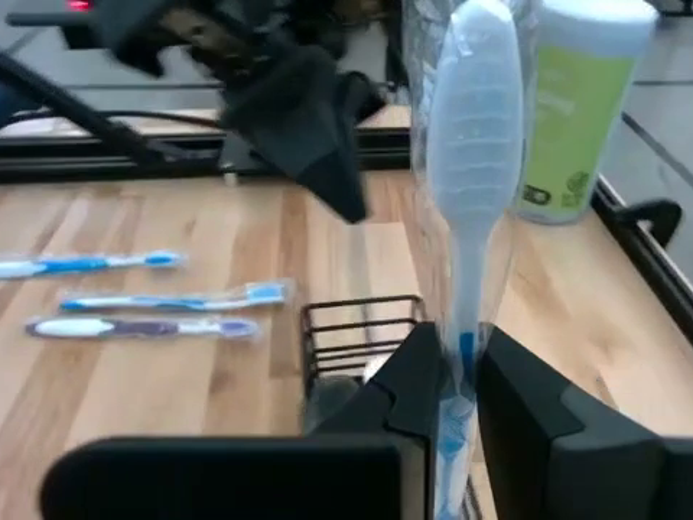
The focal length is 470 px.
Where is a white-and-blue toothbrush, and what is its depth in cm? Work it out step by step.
Location: (264, 293)
Edge pixels: (59, 308), (286, 293)
Apparent size = sqrt((286 - 59)^2 + (308 - 293)^2) = 227 px
Actual size: about 18.6 cm
Distance from the camera = focal length * actual size / apparent size = 470 * 18.6 / 227 = 38.5 cm
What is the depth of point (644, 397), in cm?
36.5
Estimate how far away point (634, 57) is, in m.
0.404
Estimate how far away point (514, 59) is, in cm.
8.2
